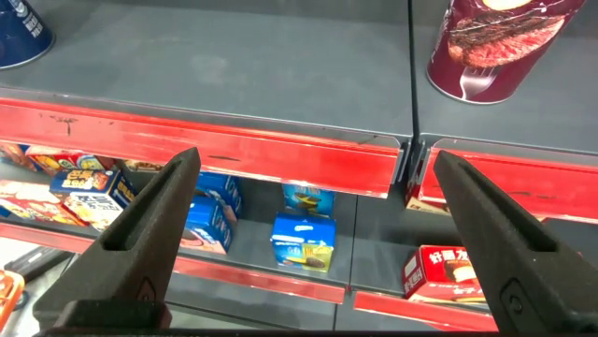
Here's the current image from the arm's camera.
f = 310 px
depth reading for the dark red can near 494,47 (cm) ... 18.4
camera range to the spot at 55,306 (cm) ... 6.1
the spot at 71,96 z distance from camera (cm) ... 24.5
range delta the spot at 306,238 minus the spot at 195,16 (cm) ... 16.6
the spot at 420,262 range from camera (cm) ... 46.4
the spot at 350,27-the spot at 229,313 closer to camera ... spot at 350,27
